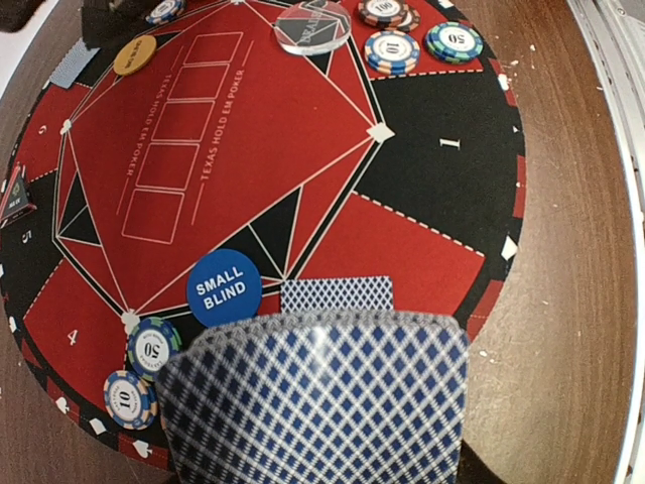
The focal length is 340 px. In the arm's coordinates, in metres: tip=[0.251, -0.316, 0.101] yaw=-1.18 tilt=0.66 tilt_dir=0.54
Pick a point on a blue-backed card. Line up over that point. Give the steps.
Blue-backed card: at (311, 398)
Where the gripper would land: (335, 428)
Error right in the image ≈ -0.001 m
Error up in the image ≈ 0.017 m
Image right, in the arm's axes = (cos(yaw), sin(yaw)) = (cos(-1.18), sin(-1.18)) = (0.381, -0.925)
Image up, in the arm's axes = (-sin(yaw), cos(yaw)) = (0.925, 0.381)
Move = error right * image right + error up * image up = -0.001 * (0.381, -0.925) + 0.017 * (0.925, 0.381) = (0.015, 0.007) m
Target = tip + move = (0.251, -0.316) + (0.015, 0.007) = (0.266, -0.309) m
Length of the move = sqrt(0.015^2 + 0.007^2) = 0.017 m
Lined up before the move (within 0.02 m)? 0.017 < 0.02, so yes
